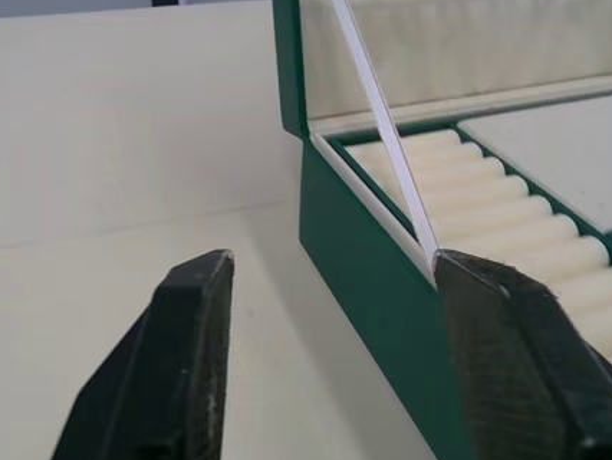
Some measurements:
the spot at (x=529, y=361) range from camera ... 6.6 centimetres.
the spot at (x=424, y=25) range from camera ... 27.2 centimetres.
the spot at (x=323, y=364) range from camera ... 23.3 centimetres.
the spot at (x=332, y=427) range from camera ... 20.9 centimetres.
